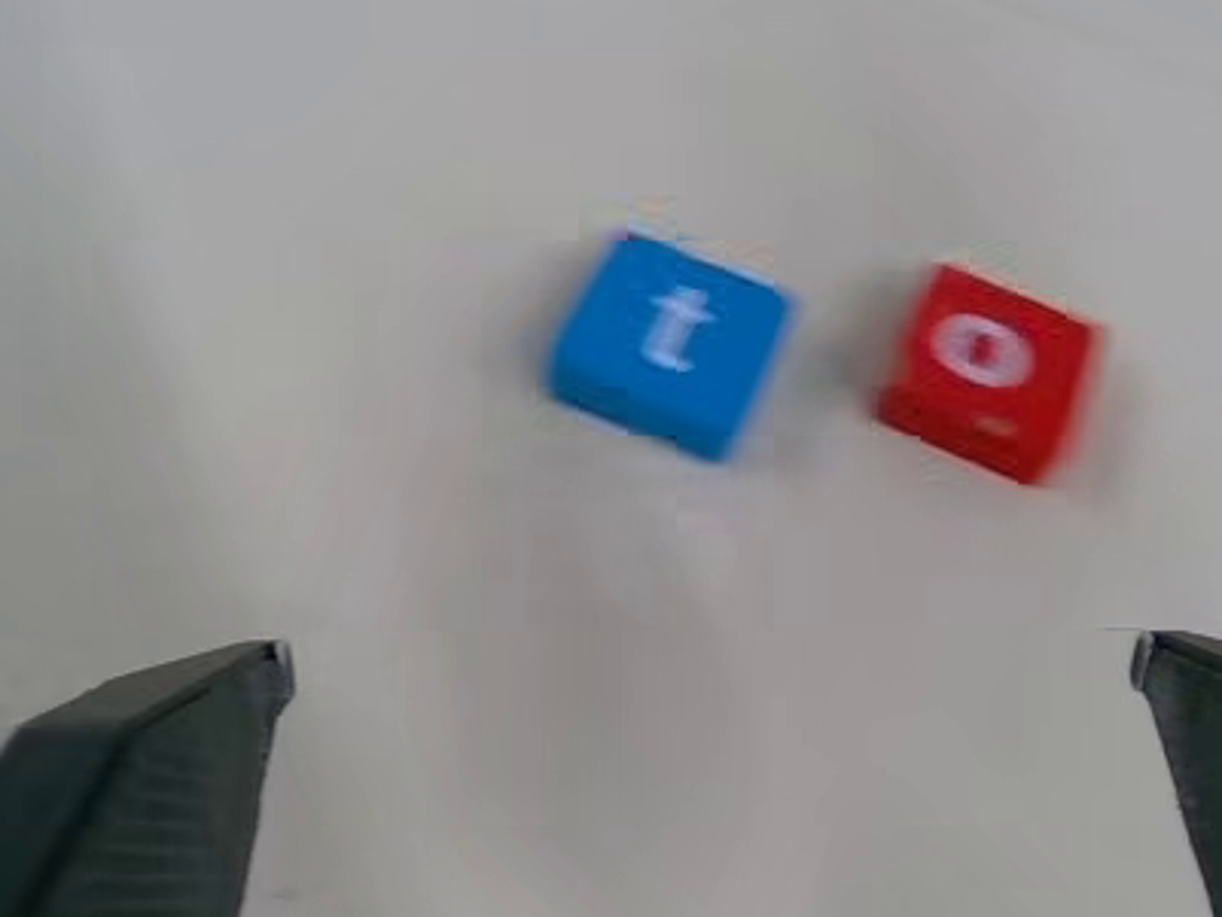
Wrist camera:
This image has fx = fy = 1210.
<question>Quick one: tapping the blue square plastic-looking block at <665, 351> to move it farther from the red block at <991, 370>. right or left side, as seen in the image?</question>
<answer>Right</answer>
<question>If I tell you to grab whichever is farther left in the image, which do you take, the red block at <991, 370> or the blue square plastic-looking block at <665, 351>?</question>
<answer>The blue square plastic-looking block</answer>
